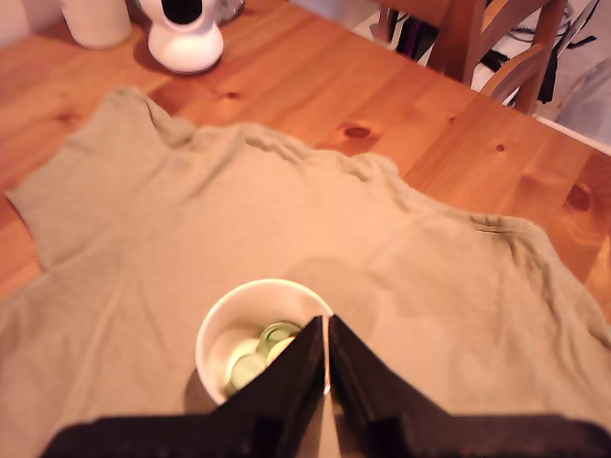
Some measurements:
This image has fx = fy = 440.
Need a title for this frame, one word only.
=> Tabletop
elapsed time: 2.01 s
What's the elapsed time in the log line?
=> 2.01 s
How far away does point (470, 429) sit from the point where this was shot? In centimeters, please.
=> 5.3 cm.
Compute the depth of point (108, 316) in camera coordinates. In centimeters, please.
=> 32.7 cm.
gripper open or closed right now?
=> Closed or nearly closed
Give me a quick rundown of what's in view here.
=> A beige cloth is spread over a wooden surface with visible knots, and a white cup-like container holding a few small round greenish pieces sits on it. Dark gripper fingers reach in from the bottom edge. A white rounded device with a dark front, a pale container, part of a wooden chair and some cables show up toward the top.
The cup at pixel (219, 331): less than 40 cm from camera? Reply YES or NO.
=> YES.
